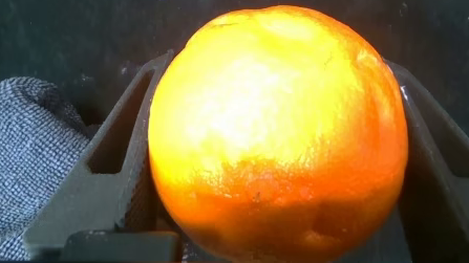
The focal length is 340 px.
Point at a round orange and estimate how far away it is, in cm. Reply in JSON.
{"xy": [277, 127], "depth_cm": 6.7}
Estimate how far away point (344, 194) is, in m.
0.07
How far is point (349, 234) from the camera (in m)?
0.07
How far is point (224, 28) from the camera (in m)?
0.08
